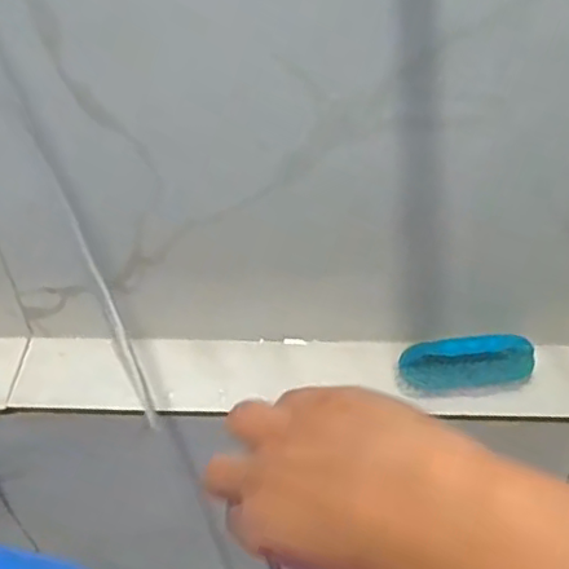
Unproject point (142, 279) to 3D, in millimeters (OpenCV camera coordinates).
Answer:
(-124, -3, 647)

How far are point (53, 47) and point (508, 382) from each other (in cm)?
45.6

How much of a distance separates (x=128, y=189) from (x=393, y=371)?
0.28 metres

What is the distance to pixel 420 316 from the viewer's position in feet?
2.15

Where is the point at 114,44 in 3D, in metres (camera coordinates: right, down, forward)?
(-0.118, -0.167, 0.524)

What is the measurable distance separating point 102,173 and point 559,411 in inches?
17.24

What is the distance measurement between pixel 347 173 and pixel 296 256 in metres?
0.14

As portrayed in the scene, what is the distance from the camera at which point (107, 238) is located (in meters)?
0.63

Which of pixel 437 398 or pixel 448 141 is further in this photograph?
pixel 437 398

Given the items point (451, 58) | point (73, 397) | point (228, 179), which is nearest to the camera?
point (451, 58)

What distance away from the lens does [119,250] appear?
0.63m

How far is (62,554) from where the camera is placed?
2.578 feet

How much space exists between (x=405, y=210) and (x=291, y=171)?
0.324ft

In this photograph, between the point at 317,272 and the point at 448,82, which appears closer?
the point at 448,82

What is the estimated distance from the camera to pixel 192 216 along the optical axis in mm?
613

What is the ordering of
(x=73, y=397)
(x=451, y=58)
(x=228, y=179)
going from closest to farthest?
(x=451, y=58), (x=228, y=179), (x=73, y=397)

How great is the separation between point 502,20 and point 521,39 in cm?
2.1

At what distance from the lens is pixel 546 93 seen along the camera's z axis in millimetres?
510

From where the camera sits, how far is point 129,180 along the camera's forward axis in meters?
0.59

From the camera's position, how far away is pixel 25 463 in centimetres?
72.0

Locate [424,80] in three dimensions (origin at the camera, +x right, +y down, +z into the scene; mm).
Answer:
(98, -141, 504)

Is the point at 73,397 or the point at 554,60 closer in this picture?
the point at 554,60

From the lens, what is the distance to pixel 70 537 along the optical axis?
78.5 cm
